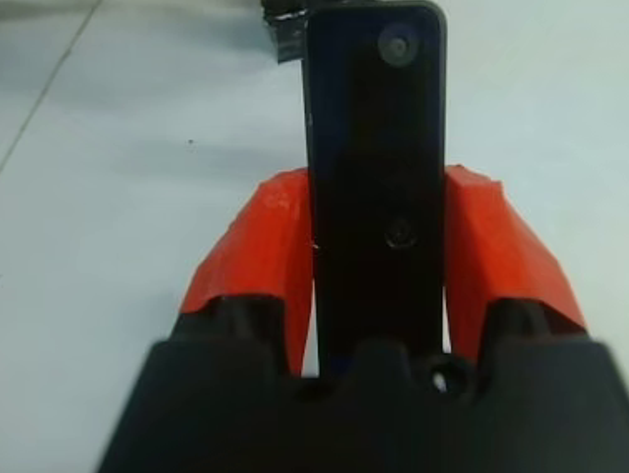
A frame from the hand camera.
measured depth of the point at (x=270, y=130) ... 8.9 in
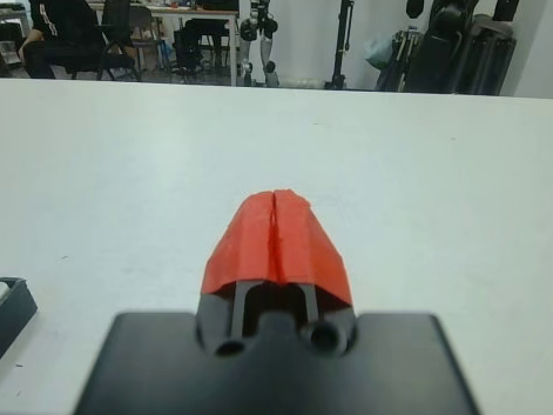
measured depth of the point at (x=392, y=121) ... 18.3 in
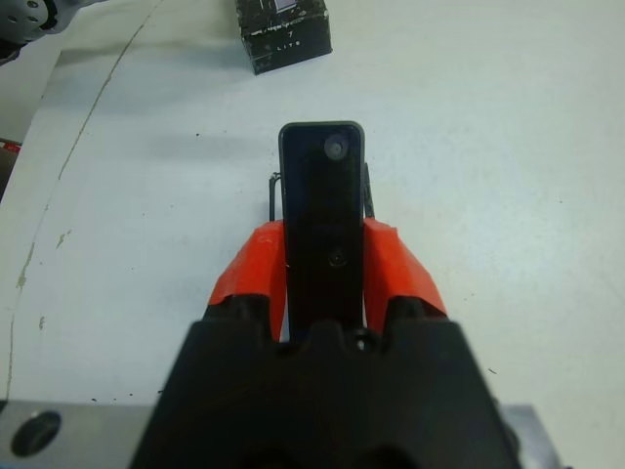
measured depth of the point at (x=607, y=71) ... 6.3 in
